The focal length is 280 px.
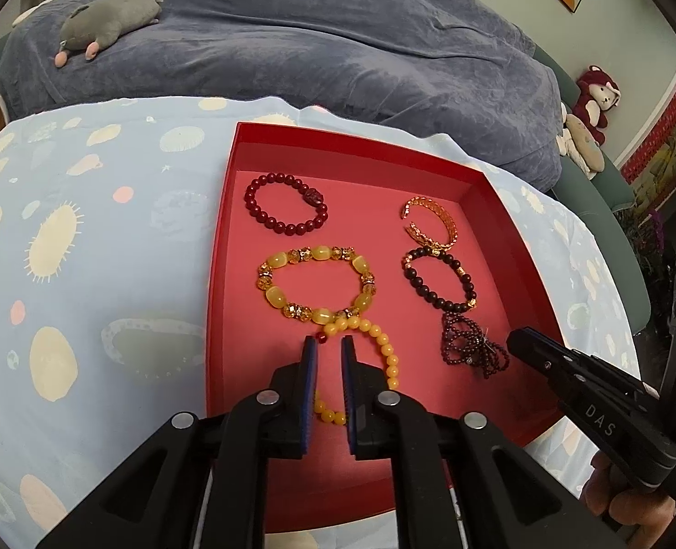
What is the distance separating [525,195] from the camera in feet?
1.293

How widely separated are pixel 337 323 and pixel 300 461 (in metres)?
0.084

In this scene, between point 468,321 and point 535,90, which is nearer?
point 468,321

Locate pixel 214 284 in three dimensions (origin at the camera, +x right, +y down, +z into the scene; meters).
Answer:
(-0.056, 0.004, 0.118)

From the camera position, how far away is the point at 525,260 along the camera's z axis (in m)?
0.207

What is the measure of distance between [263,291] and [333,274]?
0.160 feet

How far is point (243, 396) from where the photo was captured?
13.2 centimetres

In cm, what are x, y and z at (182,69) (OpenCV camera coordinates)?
(-39.0, -52.0, 48.8)

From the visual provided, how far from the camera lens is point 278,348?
6.01 inches

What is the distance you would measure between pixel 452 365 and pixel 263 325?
0.133 meters

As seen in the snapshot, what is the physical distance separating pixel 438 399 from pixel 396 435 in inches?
4.77

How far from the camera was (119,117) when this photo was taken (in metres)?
0.209

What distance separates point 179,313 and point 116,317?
0.139ft

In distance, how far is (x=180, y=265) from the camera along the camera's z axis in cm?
15.8

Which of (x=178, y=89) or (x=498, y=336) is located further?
(x=178, y=89)

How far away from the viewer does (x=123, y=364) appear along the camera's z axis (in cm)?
11.6

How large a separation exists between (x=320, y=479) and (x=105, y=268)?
0.601 feet

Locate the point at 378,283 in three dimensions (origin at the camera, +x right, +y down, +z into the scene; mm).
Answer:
(29, 6, 199)

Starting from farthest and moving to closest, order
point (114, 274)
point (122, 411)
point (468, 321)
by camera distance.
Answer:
point (468, 321)
point (114, 274)
point (122, 411)

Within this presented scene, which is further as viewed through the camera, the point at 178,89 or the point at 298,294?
the point at 178,89

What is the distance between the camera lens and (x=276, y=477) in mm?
114

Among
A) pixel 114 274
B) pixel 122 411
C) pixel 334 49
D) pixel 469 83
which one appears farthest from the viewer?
pixel 469 83

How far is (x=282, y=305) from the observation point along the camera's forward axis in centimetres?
16.3
